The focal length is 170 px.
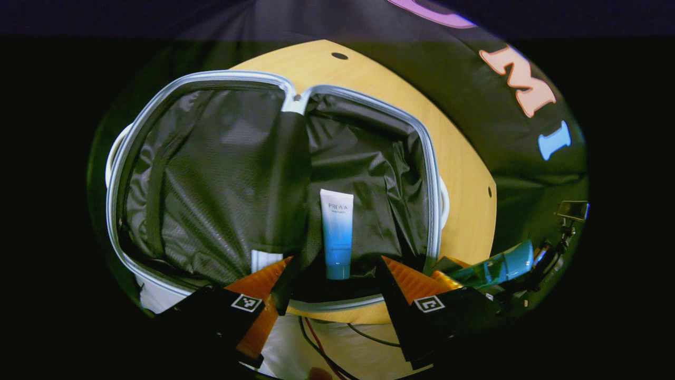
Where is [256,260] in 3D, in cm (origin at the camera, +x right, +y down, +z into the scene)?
(-7.2, 6.9, 12.7)

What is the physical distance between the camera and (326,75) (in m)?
0.295

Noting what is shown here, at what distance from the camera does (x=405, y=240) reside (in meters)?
0.246

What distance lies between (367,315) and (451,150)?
54.4 centimetres

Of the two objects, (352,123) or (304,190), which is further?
(352,123)

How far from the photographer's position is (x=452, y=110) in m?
0.443

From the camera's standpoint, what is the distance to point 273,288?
0.087 meters

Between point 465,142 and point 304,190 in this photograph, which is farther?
point 465,142

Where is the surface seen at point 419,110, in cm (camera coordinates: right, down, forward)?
(24.6, -28.0, 40.6)

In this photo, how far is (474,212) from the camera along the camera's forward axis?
435mm

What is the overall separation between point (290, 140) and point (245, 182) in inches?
2.58

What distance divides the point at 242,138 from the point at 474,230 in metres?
0.664

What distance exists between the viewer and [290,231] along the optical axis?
0.156 meters

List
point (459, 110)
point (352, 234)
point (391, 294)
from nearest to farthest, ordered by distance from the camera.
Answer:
point (391, 294) → point (352, 234) → point (459, 110)

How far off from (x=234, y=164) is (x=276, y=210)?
0.075m

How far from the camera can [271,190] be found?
0.471 ft

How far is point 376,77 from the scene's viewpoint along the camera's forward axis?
36.9 centimetres

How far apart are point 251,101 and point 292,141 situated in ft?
0.328

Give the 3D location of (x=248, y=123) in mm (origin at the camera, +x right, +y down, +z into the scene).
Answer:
(-104, -93, 163)

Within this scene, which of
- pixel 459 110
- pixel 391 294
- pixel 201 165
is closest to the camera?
pixel 391 294

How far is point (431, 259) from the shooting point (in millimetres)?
208

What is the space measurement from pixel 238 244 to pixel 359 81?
0.449 metres

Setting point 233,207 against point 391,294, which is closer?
point 391,294
